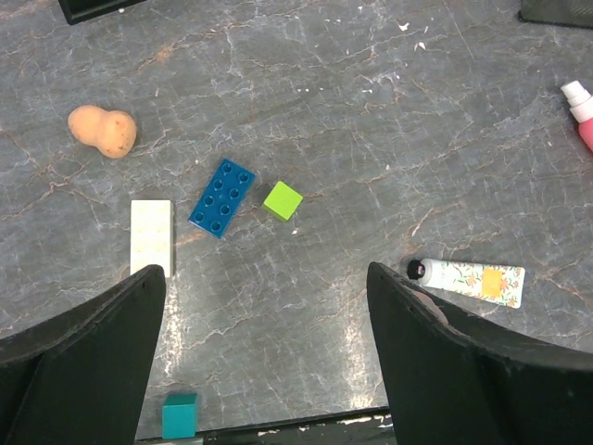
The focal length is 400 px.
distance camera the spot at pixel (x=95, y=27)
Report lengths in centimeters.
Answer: Roughly 34.6 cm from the viewpoint.
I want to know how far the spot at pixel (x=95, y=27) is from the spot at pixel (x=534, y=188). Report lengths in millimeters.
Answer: I get 437 mm.
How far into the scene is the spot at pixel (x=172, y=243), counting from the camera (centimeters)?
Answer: Looks like 33.0 cm.
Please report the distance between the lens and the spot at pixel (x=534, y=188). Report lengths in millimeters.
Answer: It's 400 mm away.
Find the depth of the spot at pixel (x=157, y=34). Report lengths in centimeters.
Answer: Close to 35.4 cm.
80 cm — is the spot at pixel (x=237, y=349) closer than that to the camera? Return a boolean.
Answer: True
